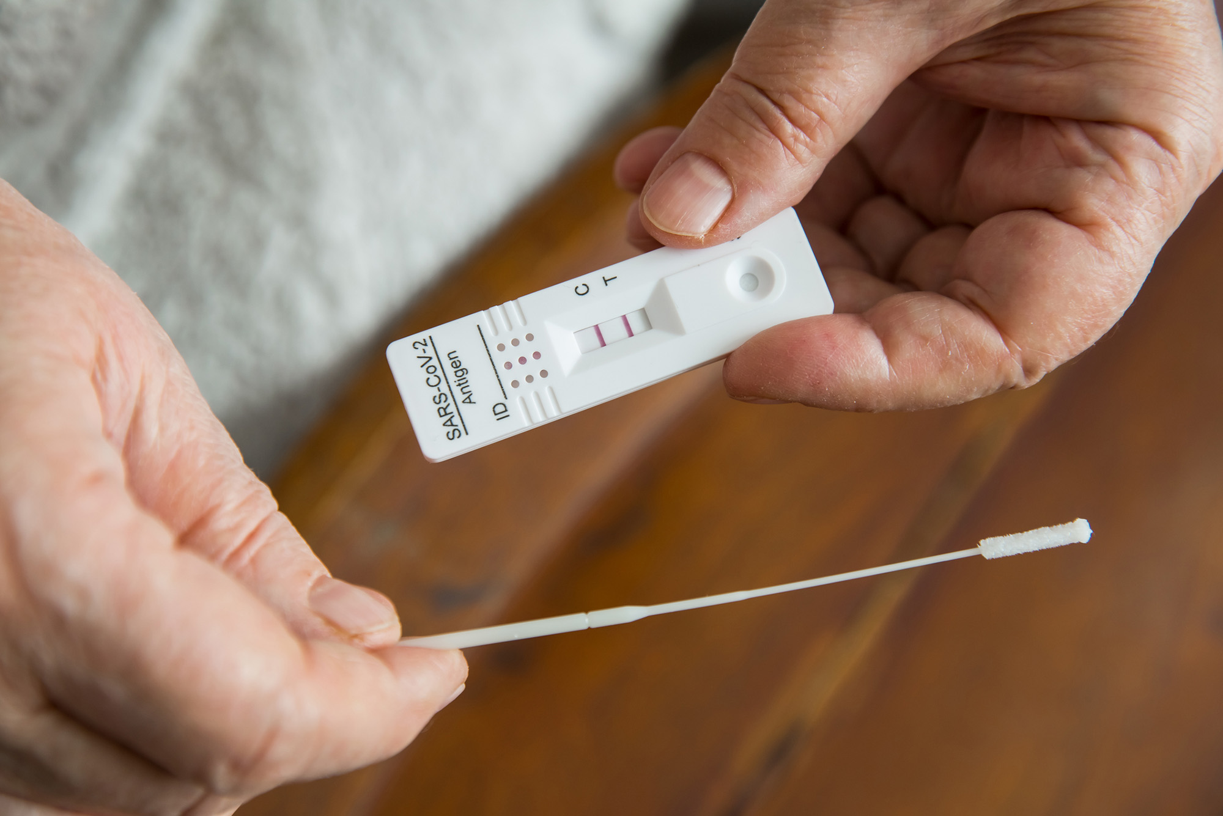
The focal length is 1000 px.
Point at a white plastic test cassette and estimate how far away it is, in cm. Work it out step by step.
Location: (603, 335)
Opposite edges: (405, 404), (812, 261)
Size in the image = sqrt((812 - 405)**2 + (404 - 261)**2) = 431 px
True size ~ 7.1 cm
Depth = focal length * true size / size in the image = 1000 * 7.1 / 431 = 16.5 cm
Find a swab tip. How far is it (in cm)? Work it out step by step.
Location: (1036, 539)
Opposite edges: (981, 550), (1089, 529)
Size in the image = sqrt((1089 - 981)**2 + (550 - 529)**2) = 110 px
True size ~ 1.8 cm
Depth = focal length * true size / size in the image = 1000 * 1.8 / 110 = 16.4 cm
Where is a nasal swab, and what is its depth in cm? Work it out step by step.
Location: (679, 606)
Opposite edges: (405, 645), (1089, 533)
Size in the image = sqrt((1089 - 405)**2 + (645 - 533)**2) = 693 px
True size ~ 10.8 cm
Depth = focal length * true size / size in the image = 1000 * 10.8 / 693 = 15.6 cm
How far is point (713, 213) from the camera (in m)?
0.161
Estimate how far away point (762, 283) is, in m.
0.167
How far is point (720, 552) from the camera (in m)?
0.220
